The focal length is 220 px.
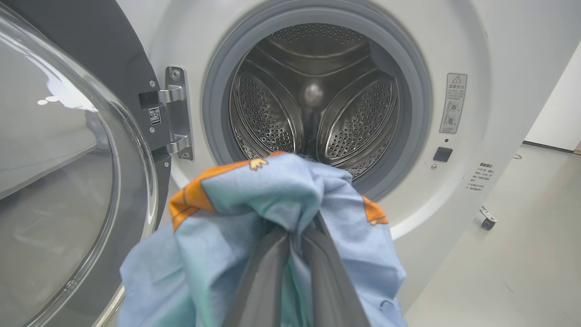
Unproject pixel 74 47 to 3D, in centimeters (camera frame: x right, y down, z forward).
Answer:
(-18.7, -10.9, 18.1)

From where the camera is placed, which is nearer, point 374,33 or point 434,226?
point 374,33

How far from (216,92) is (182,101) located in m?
0.055

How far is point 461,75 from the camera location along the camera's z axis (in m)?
0.270

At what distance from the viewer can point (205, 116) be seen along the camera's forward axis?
1.130 feet

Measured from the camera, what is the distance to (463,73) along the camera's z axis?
0.880 feet

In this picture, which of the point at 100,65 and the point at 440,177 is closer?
the point at 100,65

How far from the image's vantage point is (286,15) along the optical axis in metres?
0.271

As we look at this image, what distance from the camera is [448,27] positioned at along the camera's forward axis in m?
0.246

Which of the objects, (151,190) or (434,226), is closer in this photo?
(151,190)

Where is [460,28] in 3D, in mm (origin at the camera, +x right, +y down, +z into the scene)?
(195, -165, 244)

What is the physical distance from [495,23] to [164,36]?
40.1 centimetres

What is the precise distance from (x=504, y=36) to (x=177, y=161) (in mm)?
477

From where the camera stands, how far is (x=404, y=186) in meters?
0.358

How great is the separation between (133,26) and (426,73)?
377 millimetres

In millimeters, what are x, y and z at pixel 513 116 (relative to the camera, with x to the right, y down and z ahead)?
(294, -75, 279)

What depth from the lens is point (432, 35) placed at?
0.254 metres

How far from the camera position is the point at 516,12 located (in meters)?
0.226

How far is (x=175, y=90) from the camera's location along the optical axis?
31.6cm

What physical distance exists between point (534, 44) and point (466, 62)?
0.078 metres

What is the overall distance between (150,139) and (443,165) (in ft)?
1.395
